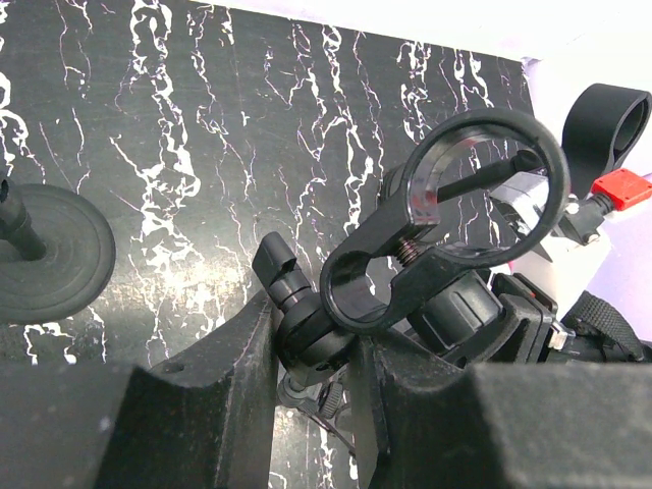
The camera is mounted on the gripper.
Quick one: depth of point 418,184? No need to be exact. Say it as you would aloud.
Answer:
nine centimetres
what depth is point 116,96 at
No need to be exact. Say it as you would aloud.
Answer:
thirty-eight centimetres
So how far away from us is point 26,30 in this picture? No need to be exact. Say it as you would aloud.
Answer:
thirty-five centimetres
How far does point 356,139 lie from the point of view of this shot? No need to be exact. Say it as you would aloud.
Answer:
forty-nine centimetres
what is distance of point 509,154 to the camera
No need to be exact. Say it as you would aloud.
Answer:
sixty-two centimetres
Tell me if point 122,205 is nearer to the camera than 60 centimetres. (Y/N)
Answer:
Y
